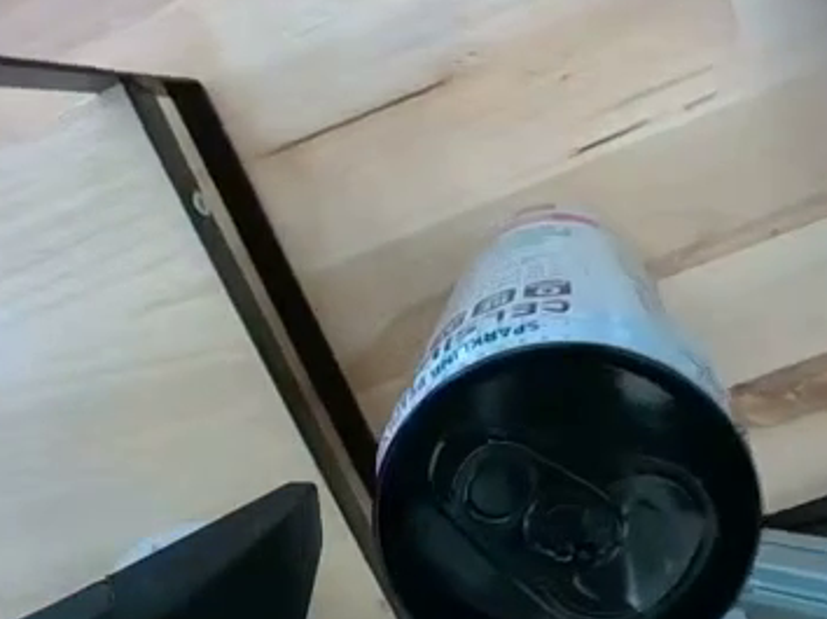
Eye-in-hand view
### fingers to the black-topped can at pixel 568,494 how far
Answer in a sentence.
Measured at the fingertips, my distance to the black-topped can at pixel 568,494 is 0.9 centimetres.

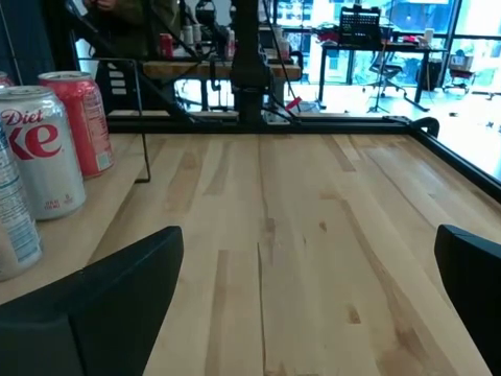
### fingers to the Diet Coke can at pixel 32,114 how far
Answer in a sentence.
Measured at the fingertips, my distance to the Diet Coke can at pixel 32,114 is 30.0 centimetres.

